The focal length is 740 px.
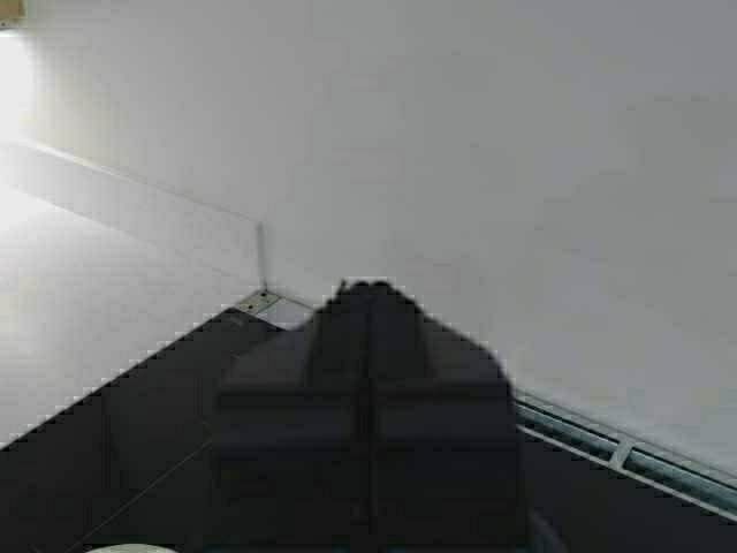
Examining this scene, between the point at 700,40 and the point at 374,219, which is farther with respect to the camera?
the point at 374,219

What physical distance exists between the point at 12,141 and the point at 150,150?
34.4 centimetres

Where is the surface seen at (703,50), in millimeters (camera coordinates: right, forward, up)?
(235, 573, 162)

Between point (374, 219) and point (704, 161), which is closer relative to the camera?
point (704, 161)

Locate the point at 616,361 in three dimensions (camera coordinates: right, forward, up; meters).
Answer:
(0.211, 0.725, -0.101)

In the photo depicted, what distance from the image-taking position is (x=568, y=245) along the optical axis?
2.316 feet

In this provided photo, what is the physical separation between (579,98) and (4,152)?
39.14 inches

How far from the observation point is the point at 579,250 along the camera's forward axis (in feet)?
2.30

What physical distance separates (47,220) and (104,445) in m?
0.55

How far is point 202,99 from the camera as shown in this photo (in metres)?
0.91

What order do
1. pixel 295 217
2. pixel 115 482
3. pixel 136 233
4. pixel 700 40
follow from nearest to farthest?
1. pixel 700 40
2. pixel 115 482
3. pixel 295 217
4. pixel 136 233

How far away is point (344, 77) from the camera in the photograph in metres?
0.78

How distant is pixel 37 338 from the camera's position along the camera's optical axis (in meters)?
0.87

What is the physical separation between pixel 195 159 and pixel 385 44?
350mm

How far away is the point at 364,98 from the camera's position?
0.77m

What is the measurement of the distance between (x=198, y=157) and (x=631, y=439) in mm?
624

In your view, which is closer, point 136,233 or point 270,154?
point 270,154

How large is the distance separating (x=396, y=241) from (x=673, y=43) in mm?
360

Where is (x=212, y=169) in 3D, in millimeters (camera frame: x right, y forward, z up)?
(-243, 951, 114)

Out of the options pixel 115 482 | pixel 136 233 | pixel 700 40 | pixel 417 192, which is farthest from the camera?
pixel 136 233

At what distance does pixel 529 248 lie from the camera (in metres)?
0.73

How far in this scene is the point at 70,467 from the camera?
2.255 ft

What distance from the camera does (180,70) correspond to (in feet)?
3.00
